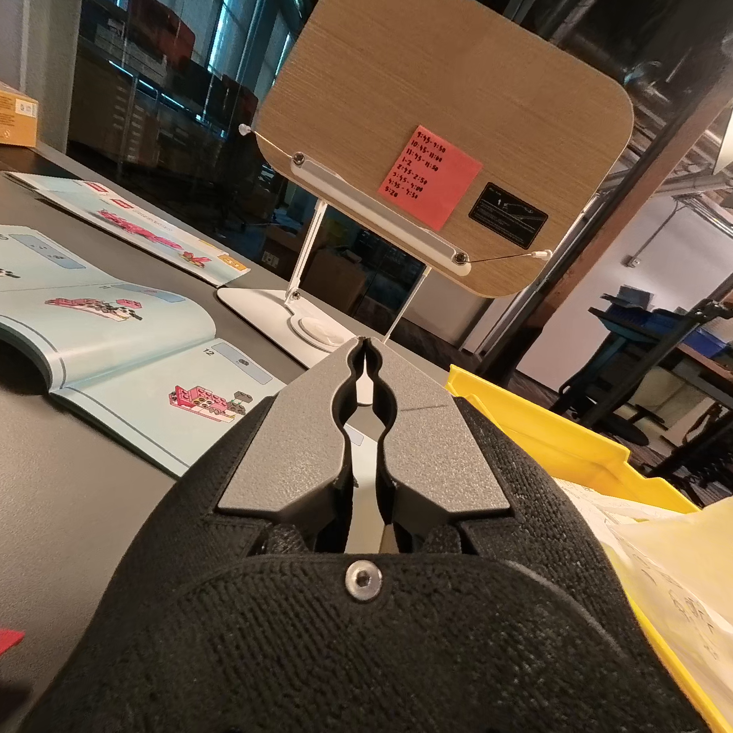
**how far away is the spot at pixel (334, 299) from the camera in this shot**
283.9 cm

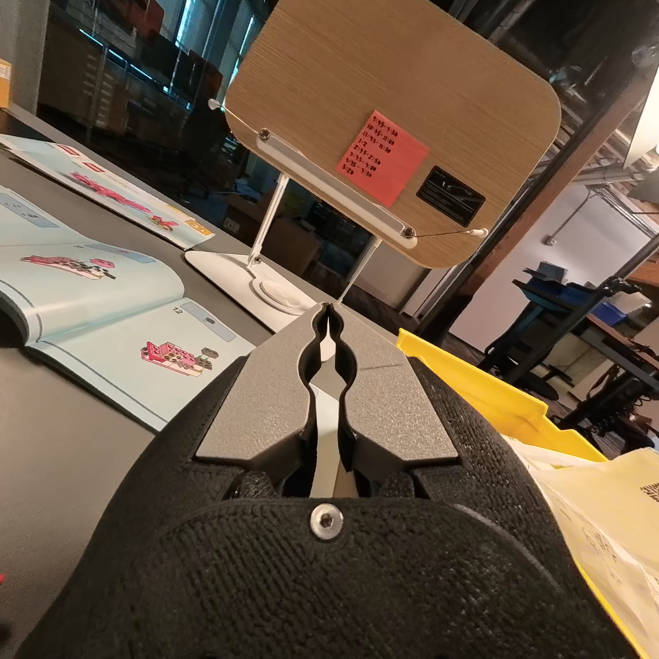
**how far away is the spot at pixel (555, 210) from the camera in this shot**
415.8 cm

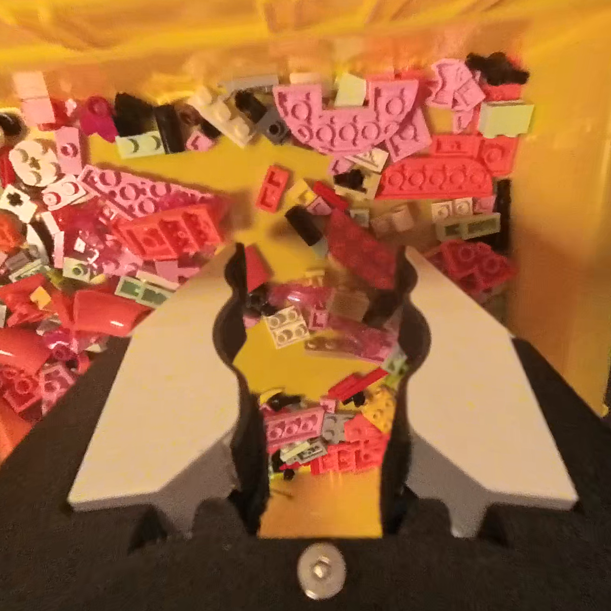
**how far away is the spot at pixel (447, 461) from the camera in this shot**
6.7 cm

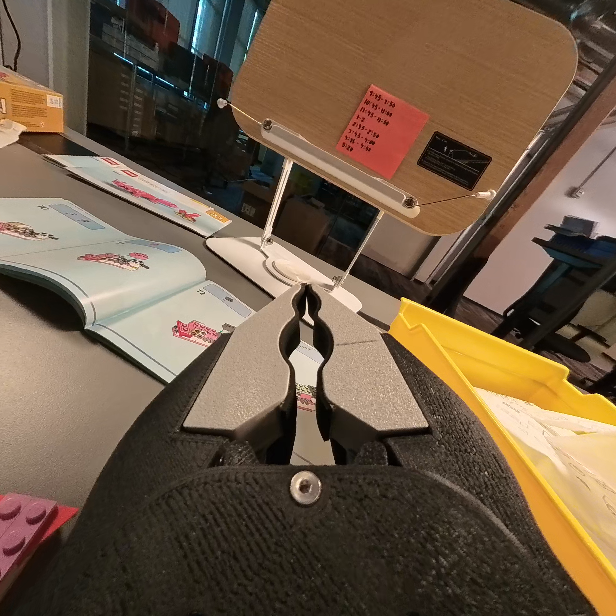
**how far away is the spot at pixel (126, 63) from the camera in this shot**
264.6 cm

